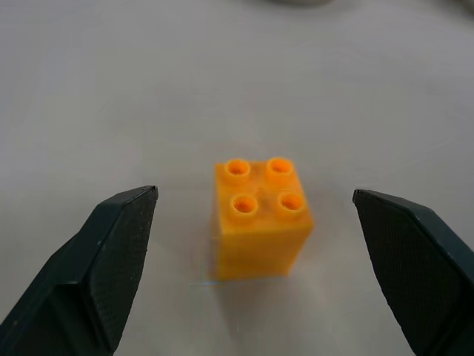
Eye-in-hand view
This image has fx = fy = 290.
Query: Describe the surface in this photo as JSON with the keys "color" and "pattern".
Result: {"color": "light grey", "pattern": "plain"}
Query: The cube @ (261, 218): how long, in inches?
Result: 2.0 inches
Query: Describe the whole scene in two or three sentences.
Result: A single orange toy building block with four round studs on top stands on a plain, pale grey surface. The two dark fingers of a gripper reach in from the left and right, open on either side of the block. Parts of something else are just visible and blurry at the top edge of the photo.
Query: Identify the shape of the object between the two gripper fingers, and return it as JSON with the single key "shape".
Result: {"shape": "rectangular block with four round hollow studs on top"}
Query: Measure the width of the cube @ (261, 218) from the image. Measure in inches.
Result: 1.3 inches
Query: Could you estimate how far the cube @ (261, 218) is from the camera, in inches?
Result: 4.2 inches
